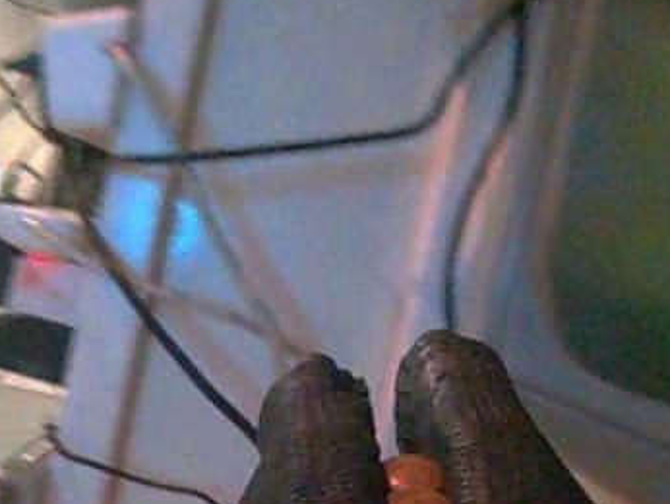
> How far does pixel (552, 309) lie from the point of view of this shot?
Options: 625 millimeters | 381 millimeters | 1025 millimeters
381 millimeters
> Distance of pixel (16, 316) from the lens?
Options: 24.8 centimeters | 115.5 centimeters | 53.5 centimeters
53.5 centimeters
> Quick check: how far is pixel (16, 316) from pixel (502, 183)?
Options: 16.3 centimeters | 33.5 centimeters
33.5 centimeters
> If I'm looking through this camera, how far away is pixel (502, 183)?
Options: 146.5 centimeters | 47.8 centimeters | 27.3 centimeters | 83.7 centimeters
47.8 centimeters
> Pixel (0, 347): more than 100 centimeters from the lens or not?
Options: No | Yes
No
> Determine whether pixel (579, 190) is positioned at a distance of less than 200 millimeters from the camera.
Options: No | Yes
No
